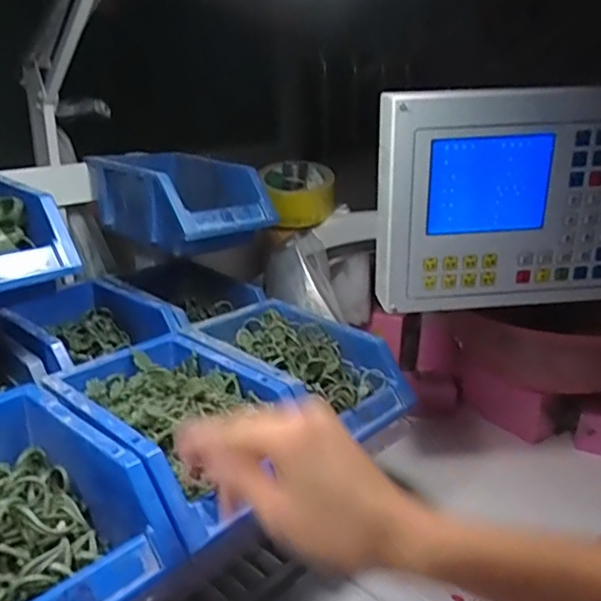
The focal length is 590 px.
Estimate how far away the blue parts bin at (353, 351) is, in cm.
52.6
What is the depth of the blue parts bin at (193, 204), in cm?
63.6
